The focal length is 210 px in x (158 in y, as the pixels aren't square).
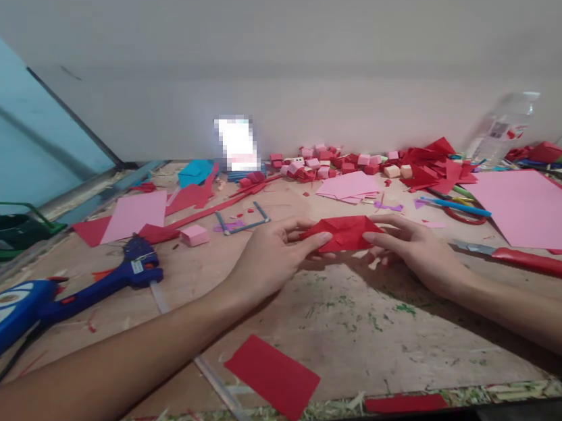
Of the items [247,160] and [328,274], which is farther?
[247,160]

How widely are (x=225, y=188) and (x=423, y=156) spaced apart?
1.609 feet

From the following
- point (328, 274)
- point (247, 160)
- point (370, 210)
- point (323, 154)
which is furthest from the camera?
point (247, 160)

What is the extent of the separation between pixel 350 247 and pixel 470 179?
0.412 m

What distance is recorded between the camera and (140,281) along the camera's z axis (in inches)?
12.28

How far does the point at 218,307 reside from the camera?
20.8cm

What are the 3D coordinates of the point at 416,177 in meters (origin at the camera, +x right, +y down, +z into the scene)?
(0.313, -0.101, 0.435)

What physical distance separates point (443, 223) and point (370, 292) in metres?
0.215

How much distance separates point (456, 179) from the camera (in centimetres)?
40.7

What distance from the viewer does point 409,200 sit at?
1.273 ft

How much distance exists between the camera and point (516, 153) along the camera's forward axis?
447 millimetres

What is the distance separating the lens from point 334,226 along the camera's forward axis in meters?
0.260

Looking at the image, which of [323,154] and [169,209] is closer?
[169,209]

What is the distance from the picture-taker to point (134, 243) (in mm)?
364

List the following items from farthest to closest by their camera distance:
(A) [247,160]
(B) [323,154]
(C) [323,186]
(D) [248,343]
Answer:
1. (A) [247,160]
2. (B) [323,154]
3. (C) [323,186]
4. (D) [248,343]

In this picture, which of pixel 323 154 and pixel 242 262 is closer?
pixel 242 262

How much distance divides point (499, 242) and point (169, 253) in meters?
0.510

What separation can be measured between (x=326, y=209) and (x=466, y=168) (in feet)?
1.293

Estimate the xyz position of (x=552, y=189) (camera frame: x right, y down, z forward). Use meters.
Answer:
(0.595, -0.058, 0.348)

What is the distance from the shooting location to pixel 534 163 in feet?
1.437

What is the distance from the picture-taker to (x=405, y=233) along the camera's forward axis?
24.6 centimetres

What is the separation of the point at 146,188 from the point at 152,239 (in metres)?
0.216

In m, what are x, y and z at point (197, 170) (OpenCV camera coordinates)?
(-0.200, -0.133, 0.578)
